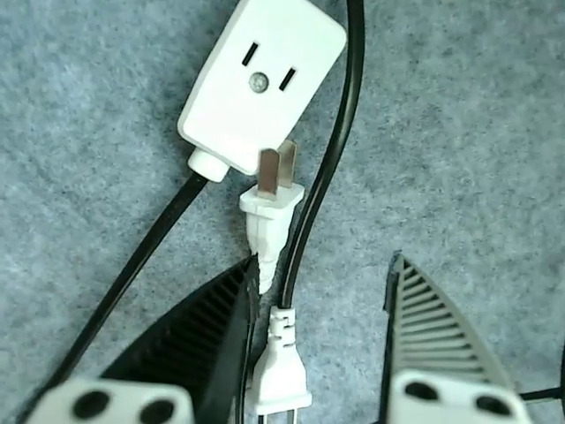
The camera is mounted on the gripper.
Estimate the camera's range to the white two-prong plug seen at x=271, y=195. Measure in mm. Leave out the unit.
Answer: 118
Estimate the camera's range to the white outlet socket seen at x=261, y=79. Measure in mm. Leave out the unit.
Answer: 109
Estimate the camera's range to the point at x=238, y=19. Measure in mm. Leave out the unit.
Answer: 101
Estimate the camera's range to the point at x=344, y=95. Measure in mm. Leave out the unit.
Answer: 122
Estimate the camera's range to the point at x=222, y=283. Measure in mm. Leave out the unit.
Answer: 110
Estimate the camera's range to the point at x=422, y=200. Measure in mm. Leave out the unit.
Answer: 144
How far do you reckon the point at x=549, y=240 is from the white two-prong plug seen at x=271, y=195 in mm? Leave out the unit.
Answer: 115
